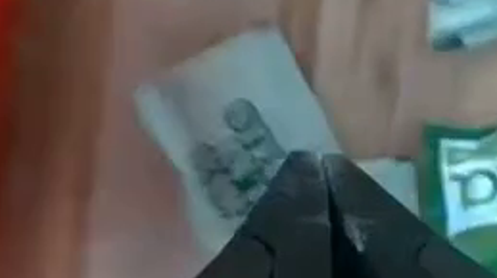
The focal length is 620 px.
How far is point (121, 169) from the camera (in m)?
0.130
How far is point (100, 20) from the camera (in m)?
0.131
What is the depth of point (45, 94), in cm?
12.9
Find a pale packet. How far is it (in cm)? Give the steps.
Location: (225, 131)
Edge pixels: (177, 170), (315, 97)
Apparent size = sqrt((315 - 177)^2 + (170 - 97)^2) = 156 px
Physical size: about 3.3 cm
Distance = focal length * physical size / apparent size = 620 * 3.3 / 156 = 13.1 cm
